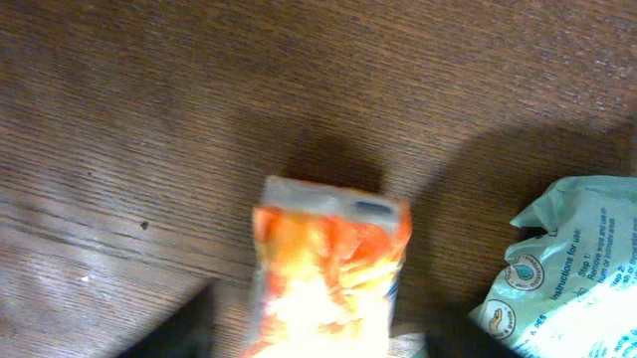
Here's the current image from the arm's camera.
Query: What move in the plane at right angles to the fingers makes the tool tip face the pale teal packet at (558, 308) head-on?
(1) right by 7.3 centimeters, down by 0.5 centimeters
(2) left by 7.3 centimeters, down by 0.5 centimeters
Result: 1
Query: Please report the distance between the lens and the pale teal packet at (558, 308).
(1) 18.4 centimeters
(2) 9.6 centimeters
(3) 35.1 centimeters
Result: 2
